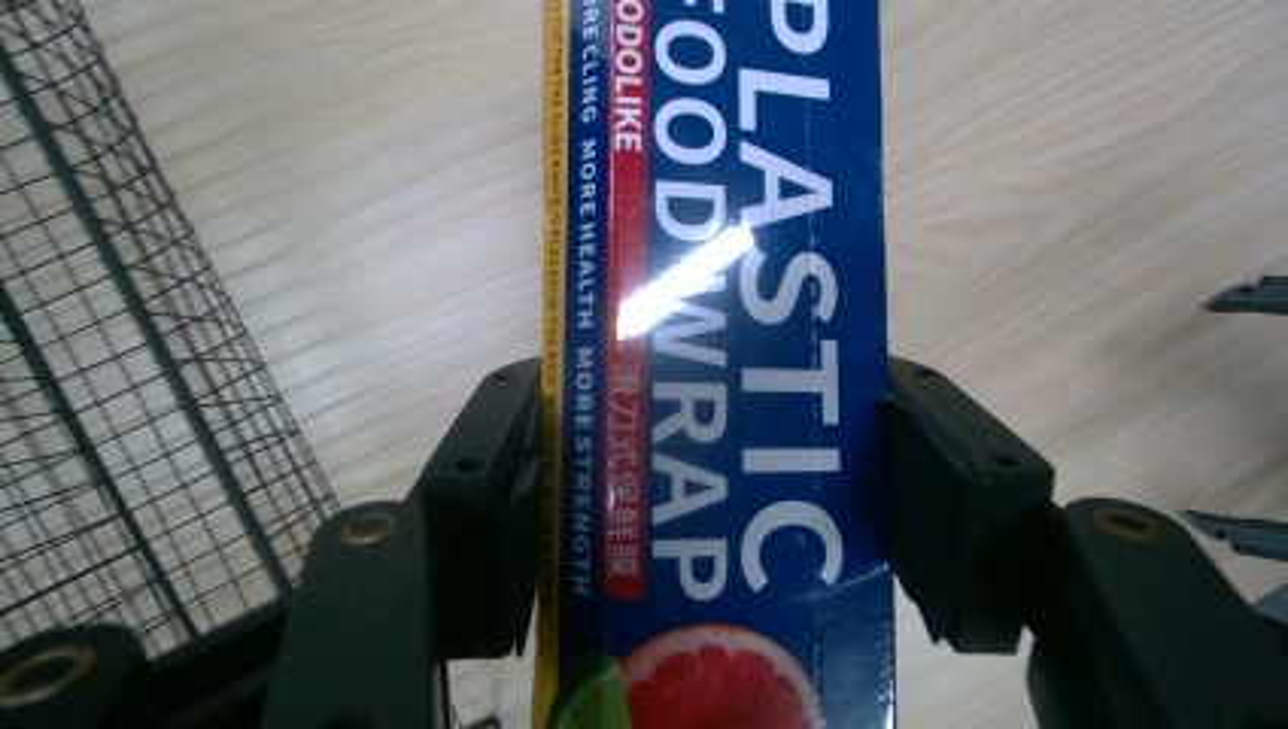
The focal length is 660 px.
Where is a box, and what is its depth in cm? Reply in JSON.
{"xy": [718, 618], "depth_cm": 7.5}
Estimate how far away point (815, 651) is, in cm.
7.8
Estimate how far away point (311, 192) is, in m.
0.273
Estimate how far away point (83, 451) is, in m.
0.260
